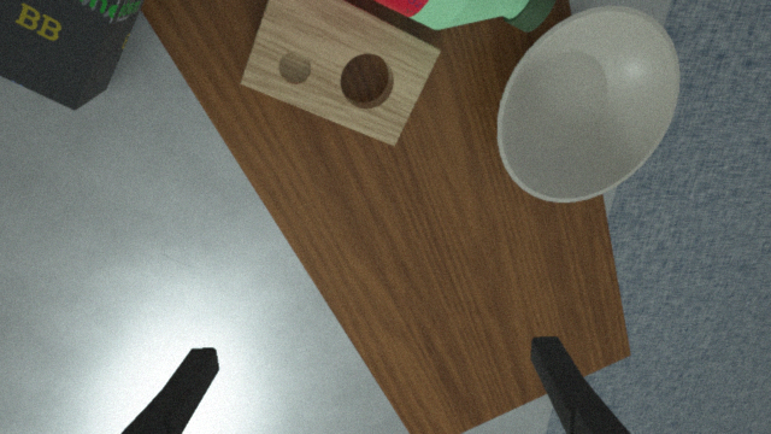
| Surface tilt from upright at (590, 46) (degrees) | 53 |
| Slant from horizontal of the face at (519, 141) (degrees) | 40 |
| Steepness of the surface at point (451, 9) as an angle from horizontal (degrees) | 44 |
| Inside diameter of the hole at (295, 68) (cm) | 1.8 |
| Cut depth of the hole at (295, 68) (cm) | 0.6 |
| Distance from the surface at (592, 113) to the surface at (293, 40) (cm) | 21.1 |
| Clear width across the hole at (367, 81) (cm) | 3.2 |
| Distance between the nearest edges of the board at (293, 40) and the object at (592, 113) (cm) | 4.4 |
